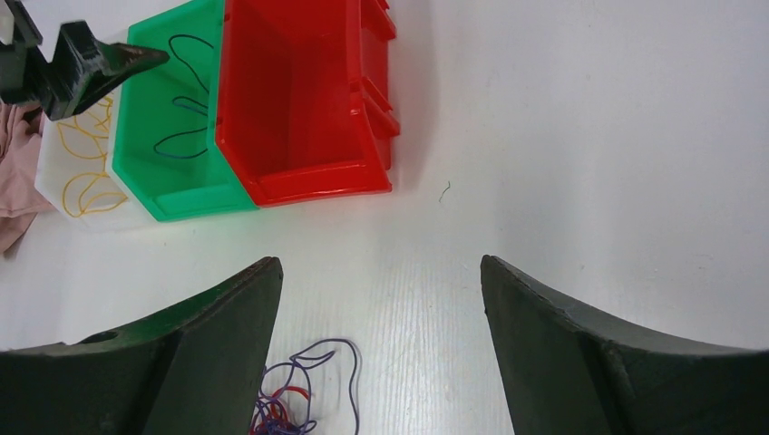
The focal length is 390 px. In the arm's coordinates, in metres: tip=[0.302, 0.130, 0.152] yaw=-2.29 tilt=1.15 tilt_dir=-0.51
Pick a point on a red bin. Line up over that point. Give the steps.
Red bin: pixel (308, 126)
Where the gripper would land: (463, 281)
Offset right in the picture: about -0.132 m
Offset up in the picture: about 0.142 m
Picture right, in the arm's axes = (cos(yaw), sin(yaw)) = (cos(-2.29), sin(-2.29)) = (-0.659, -0.752)
Picture up, in the arm's axes = (-sin(yaw), cos(yaw)) = (0.752, -0.659)
Move = offset right * picture right + offset up * picture up = -0.132 * (-0.659, -0.752) + 0.142 * (0.752, -0.659) = (0.194, 0.006) m
Goal = tip + move = (0.302, 0.130) + (0.194, 0.006) = (0.496, 0.136) m
Length of the move = sqrt(0.194^2 + 0.006^2) = 0.194 m
Already lined up (within 0.02 m)? 0.194 >= 0.02, so no
